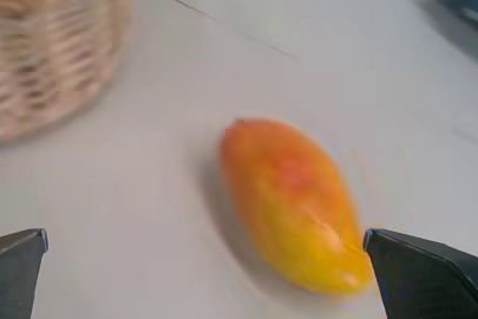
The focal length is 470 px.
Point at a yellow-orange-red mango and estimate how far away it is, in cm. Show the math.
Pixel: (290, 197)
Opposite edges: (259, 119), (329, 294)
Apparent span = √((329 − 259)² + (294 − 119)²) = 188 px
Actual span ≈ 9.6 cm
Distance from the camera = focal length × actual span / apparent span = 470 × 9.6 / 188 = 24.0 cm
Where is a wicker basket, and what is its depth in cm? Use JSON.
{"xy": [18, 47], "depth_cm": 22.1}
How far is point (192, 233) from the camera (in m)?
0.256
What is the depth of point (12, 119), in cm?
25.0
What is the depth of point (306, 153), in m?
0.235
